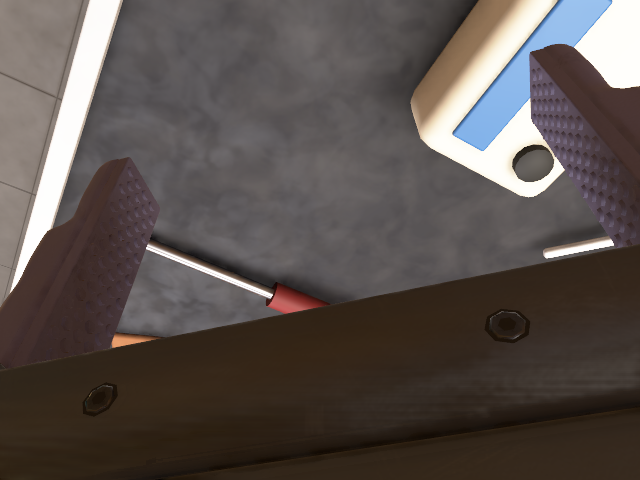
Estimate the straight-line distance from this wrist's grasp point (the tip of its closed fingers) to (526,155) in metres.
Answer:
0.245

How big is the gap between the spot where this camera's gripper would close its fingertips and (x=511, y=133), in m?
0.239

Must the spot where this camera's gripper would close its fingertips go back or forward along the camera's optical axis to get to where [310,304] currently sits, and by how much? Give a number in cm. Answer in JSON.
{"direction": "forward", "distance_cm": 38.0}

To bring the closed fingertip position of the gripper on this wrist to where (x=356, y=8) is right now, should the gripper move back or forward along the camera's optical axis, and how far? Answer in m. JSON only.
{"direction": "forward", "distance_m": 0.216}

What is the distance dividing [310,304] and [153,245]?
0.161m

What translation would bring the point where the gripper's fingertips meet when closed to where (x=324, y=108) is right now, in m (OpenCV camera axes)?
(0.002, -0.073, 0.263)

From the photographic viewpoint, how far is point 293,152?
0.438m

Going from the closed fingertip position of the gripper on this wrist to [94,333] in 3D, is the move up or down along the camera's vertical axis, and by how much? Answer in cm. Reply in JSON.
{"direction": "down", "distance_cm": 5.0}

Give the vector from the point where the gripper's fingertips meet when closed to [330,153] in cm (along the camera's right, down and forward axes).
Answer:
(0.7, -4.3, 28.9)

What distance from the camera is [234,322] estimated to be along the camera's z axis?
22.50 inches

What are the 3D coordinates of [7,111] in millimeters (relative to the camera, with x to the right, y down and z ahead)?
(-717, -295, 1221)

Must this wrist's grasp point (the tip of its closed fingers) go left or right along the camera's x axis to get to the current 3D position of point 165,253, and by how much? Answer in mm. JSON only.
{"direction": "left", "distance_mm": 144}

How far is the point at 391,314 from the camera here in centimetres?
6.5

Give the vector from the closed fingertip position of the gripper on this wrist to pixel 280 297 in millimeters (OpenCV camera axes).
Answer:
(-40, 85, 369)

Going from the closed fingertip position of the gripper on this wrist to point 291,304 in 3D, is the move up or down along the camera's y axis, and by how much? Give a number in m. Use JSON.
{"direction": "down", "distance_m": 0.092}

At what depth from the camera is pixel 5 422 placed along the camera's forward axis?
0.069 metres

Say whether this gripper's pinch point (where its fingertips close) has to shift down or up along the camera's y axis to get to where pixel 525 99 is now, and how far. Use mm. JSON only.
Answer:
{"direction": "up", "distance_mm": 58}

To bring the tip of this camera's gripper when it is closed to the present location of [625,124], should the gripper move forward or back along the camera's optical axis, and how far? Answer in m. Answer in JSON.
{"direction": "back", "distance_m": 0.050}
